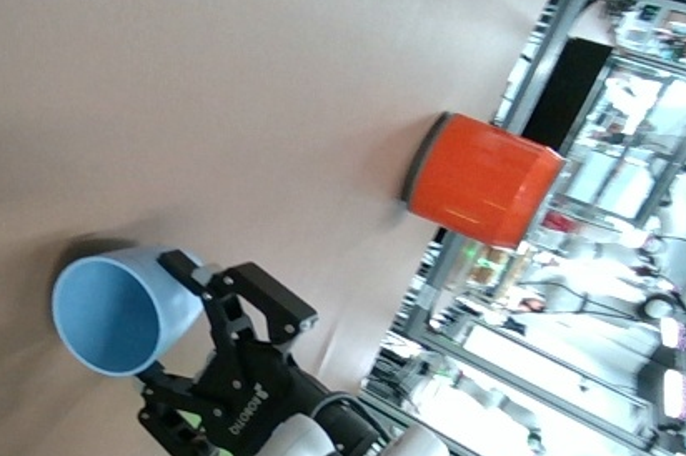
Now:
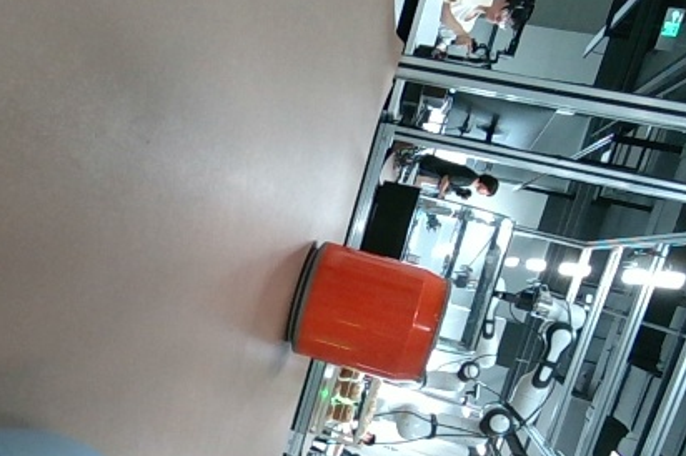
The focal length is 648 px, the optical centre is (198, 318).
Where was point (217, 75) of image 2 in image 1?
[307, 10]
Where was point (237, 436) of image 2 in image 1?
[338, 275]
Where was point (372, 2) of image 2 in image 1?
out of view
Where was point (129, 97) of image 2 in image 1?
[227, 47]
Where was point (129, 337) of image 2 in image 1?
[227, 190]
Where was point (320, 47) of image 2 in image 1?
out of view
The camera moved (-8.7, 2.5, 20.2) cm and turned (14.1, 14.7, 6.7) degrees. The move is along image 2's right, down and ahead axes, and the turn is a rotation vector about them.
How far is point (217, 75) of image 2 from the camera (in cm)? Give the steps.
In image 1: (307, 10)
Lens distortion: small
With the camera's turn undone = (307, 10) rotated by (-14.1, -14.7, -6.7) degrees = (112, 189)
Parallax in y = 189 - 75 = 114 px
Pixels from centre = 189 - 318 = -129 px
Depth = (focal length * move down - pixels from centre * move ahead) / parallax = (648 * 2.5 - (-129) * 20.2) / 114 = (1620 - (-2605.8)) / 114 = 4225.8 / 114 = 37.1 cm
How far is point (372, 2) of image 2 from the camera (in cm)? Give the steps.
In image 1: out of view, so can't triangulate
Depth by eye ≈ 87.5 cm
